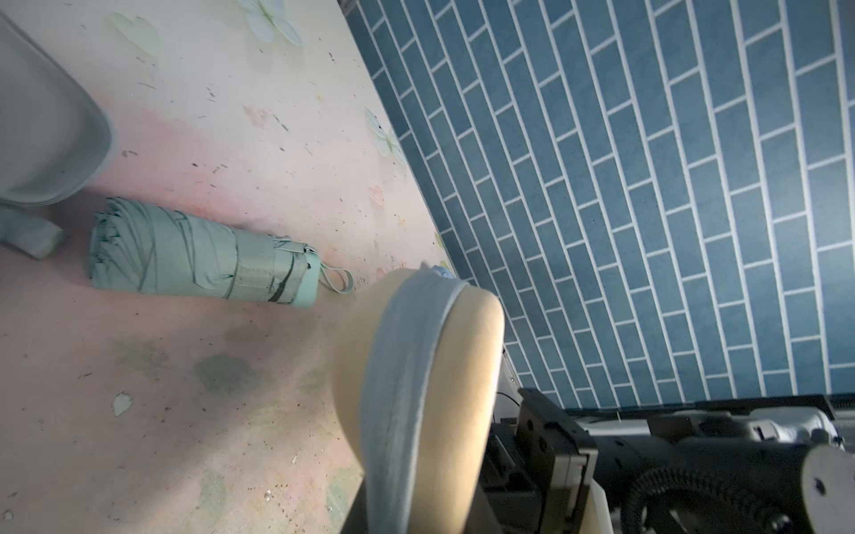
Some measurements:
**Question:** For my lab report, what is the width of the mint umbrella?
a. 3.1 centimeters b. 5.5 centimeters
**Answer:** b

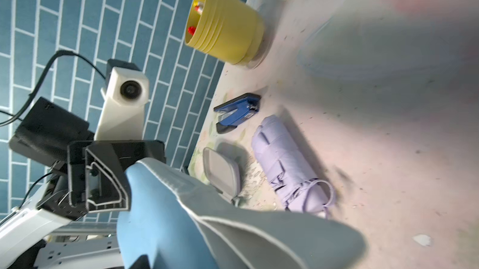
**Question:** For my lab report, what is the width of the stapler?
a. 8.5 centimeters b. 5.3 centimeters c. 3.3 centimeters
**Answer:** b

